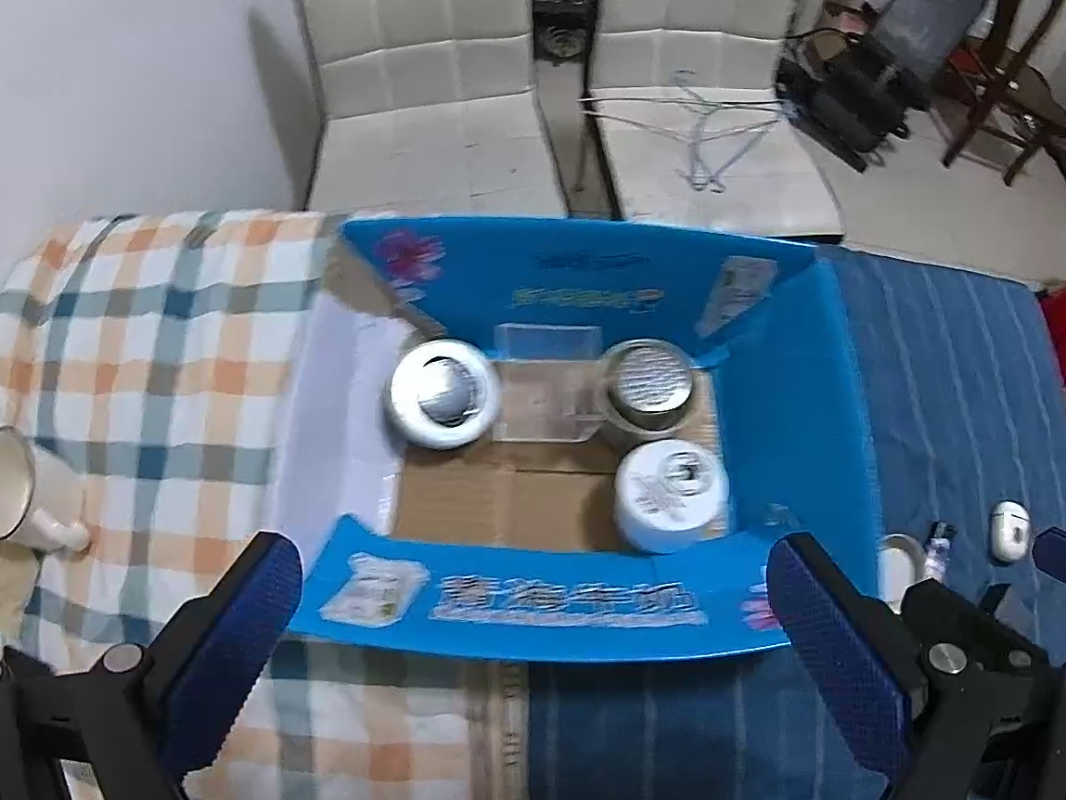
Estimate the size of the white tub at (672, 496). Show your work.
True size: about 7.3 cm
Edge pixels: (671, 439), (671, 552)
Size in the image = 552 - 439 = 113 px
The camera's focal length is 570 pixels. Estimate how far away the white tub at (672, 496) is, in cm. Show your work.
Distance from the camera = focal length * true size / size in the image = 570 * 7.3 / 113 = 36.8 cm
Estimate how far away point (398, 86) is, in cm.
91.1
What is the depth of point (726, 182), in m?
0.883
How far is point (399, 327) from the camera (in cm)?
39.2
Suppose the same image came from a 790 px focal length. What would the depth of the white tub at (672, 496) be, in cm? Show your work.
Distance from the camera = focal length * true size / size in the image = 790 * 7.3 / 113 = 51.0 cm
